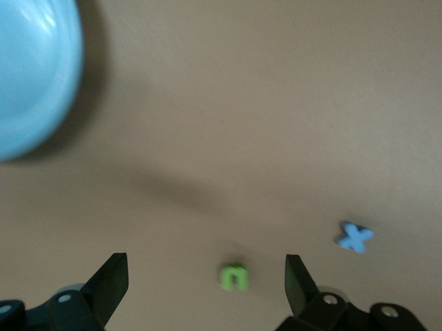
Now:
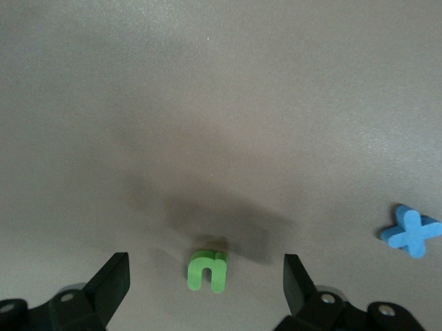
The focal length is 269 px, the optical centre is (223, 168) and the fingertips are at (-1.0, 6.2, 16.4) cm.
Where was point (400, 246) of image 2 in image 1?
[348, 247]
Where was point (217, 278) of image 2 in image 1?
[240, 280]
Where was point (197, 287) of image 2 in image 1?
[228, 288]
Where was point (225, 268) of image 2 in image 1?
[245, 273]
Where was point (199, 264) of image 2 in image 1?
[226, 271]
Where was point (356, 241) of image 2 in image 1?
[322, 243]
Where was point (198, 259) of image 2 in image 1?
[225, 268]
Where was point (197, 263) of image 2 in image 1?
[224, 271]
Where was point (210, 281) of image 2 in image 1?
[237, 283]
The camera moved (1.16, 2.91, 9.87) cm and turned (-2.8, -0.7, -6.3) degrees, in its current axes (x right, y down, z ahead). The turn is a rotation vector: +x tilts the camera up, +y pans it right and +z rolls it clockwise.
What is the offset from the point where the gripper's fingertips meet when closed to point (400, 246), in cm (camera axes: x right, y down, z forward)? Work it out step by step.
Same point in image 1: (348, 247)
Lens distortion: small
Without the rotation = (348, 247) rotated by (2.8, 0.7, 6.3) degrees = (342, 247)
Disparity in x = 342 − 400 = -58 px
Pixels from centre = 342 − 223 = 119 px
Depth = (focal length × move right − pixels from centre × move ahead) / disparity = (269 × 1.16 − 119 × 9.87) / (-58) = (312.04 − 1174.53) / (-58) = -862.49 / (-58) = 14.9 cm
Right of the camera ≈ 10.0 cm
Down from the camera ≈ 4.4 cm
From the fingertips = (right, down, depth) − fingertips = (10.0, 4.4, 14.9) − (-1.0, 6.2, 16.4) = (11.0, -1.8, -1.5) cm
Between the fingers? no
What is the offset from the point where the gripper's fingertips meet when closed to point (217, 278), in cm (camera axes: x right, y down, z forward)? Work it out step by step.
Same point in image 1: (240, 280)
Lens distortion: small
Without the rotation = (240, 280) rotated by (2.8, 0.7, 6.3) degrees = (231, 266)
Disparity in x = 231 − 217 = 14 px
Pixels from centre = 231 − 223 = 8 px
Depth = (focal length × move right − pixels from centre × move ahead) / disparity = (269 × 1.16 − 8 × 9.87) / 14 = (312.04 − 78.96) / 14 = 233.08 / 14 = 16.6 cm
Right of the camera = (x − centre x) × depth / focal length = (217 − 223) × 16.6 / 269 = -0.4 cm
Down from the camera = (y − centre y) × depth / focal length = (278 − 168) × 16.6 / 269 = 6.8 cm
From the fingertips = (right, down, depth) − fingertips = (-0.4, 6.8, 16.6) − (-1.0, 6.2, 16.4) = (0.6, 0.6, 0.2) cm
Between the fingers? yes
